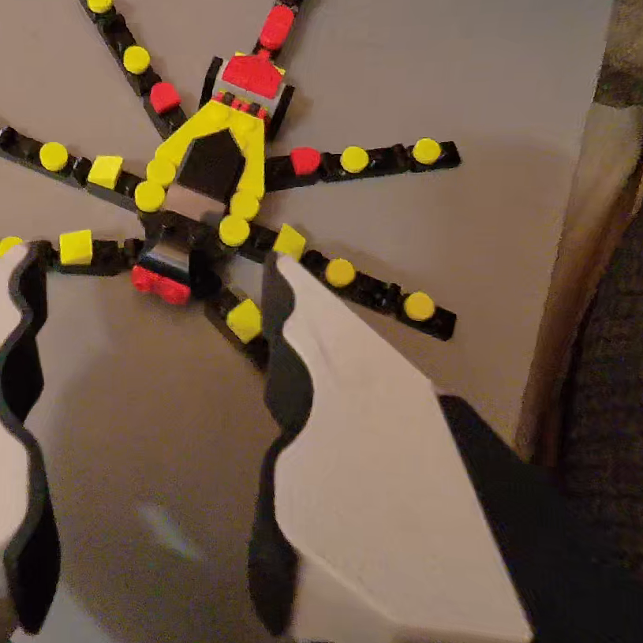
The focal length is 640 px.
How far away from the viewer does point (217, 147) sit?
0.170 metres

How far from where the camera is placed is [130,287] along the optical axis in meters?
0.172

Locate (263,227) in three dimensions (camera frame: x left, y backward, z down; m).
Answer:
(0.019, -0.182, -0.027)

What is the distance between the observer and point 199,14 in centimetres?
21.2

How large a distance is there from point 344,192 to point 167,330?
7.3 cm

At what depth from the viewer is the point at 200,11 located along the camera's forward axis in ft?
0.698

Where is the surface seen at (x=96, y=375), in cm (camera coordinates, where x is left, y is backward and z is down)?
(6.1, -16.0, 1.4)

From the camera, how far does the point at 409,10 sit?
0.241m

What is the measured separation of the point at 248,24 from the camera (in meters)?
0.217

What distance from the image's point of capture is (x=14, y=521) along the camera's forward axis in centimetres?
6.7

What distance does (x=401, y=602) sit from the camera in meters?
0.070

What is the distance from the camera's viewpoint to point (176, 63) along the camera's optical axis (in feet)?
0.665

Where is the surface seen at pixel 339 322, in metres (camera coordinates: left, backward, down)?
(-0.002, -0.113, 0.000)
